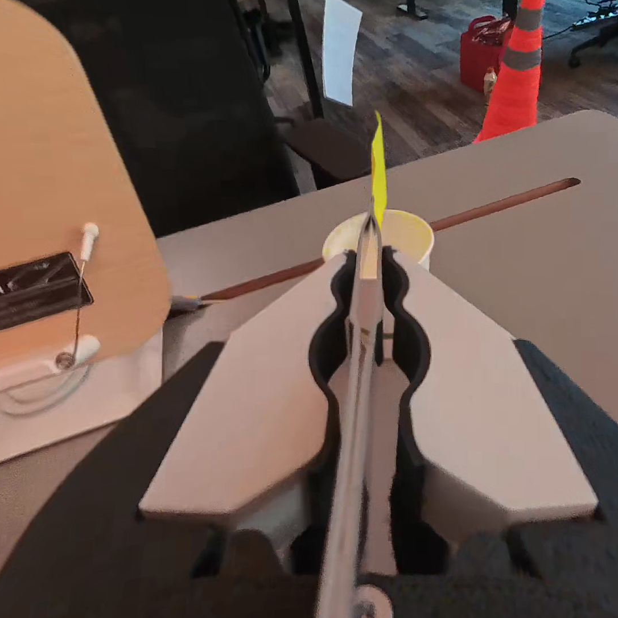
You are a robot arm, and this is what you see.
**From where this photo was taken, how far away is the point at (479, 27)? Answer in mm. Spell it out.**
two thousand four hundred thirty-six millimetres

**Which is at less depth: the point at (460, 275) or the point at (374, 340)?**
the point at (374, 340)

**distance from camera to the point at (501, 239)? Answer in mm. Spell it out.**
four hundred ninety millimetres

